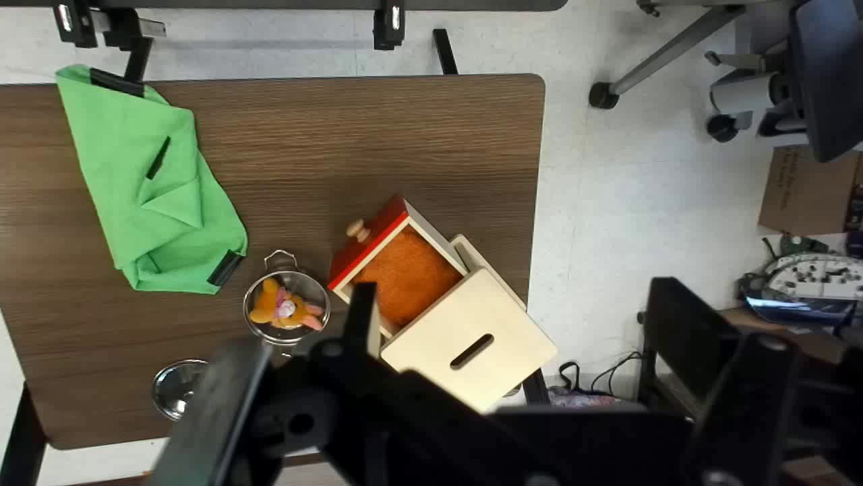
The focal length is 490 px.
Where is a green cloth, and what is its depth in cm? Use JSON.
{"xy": [162, 208], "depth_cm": 51.8}
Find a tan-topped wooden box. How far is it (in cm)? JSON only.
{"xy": [459, 327], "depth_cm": 52.6}
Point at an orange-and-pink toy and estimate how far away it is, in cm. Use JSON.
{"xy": [277, 306], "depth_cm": 55.9}
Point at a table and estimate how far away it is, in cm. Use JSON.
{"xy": [303, 148], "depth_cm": 54.1}
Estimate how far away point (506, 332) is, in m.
0.538
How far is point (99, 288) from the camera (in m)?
0.560
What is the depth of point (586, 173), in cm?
131.7
